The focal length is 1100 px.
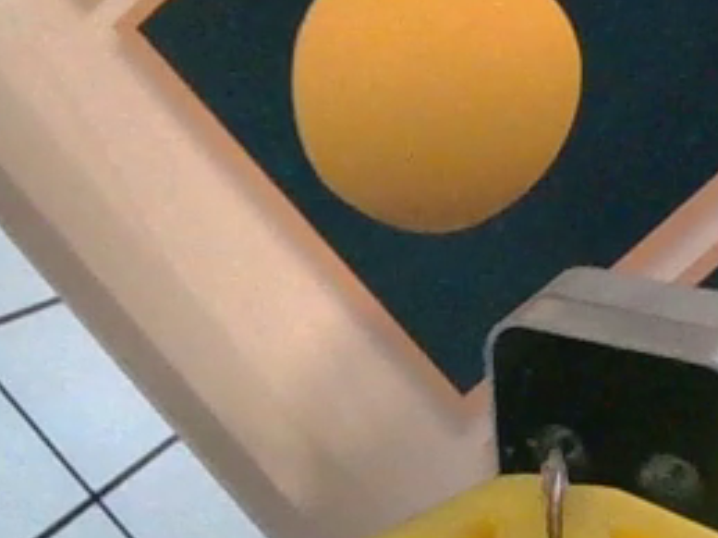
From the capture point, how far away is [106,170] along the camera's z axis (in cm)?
72.4

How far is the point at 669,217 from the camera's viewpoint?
2.110 ft

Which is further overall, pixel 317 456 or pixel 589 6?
pixel 317 456

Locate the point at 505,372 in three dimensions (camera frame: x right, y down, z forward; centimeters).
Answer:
(2.2, 1.6, 16.8)

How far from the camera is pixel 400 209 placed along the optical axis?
683 mm

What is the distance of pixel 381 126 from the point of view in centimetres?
67.7

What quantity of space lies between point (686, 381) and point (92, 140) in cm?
62.0

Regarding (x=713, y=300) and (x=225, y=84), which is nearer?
(x=713, y=300)

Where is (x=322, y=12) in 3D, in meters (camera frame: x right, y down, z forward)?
(-0.022, -0.158, 0.674)

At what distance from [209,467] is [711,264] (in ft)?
1.072

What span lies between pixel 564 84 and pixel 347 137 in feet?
0.452

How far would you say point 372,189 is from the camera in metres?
0.685

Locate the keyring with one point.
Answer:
(555, 470)

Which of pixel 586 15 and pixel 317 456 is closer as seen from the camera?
pixel 586 15

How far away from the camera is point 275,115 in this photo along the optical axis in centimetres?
69.2

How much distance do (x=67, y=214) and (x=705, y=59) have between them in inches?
16.26

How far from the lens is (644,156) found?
0.641 m

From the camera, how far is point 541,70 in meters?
0.647
